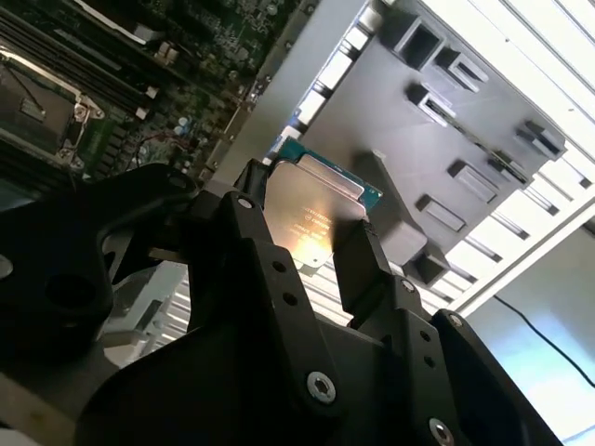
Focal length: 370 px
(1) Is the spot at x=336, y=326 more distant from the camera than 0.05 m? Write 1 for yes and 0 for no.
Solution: 1
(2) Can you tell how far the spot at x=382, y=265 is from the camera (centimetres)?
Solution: 12.9
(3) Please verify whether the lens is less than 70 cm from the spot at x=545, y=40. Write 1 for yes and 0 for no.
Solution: 1
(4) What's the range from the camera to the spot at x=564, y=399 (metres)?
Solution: 0.610
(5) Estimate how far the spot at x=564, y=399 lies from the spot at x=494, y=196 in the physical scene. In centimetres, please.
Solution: 46.7
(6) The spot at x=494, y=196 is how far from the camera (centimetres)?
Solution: 37.8
